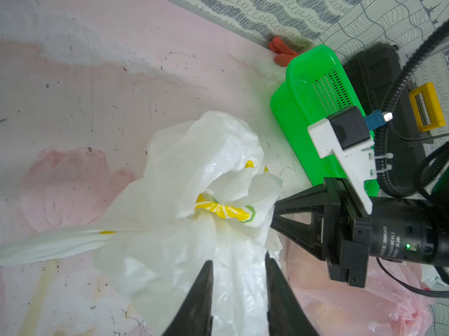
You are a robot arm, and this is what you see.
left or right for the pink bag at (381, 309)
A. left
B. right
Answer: B.
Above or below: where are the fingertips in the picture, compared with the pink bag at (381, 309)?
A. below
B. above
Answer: B.
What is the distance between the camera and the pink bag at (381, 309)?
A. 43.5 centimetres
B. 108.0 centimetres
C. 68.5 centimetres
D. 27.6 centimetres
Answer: D.
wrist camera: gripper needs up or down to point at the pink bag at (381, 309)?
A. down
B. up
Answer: A.
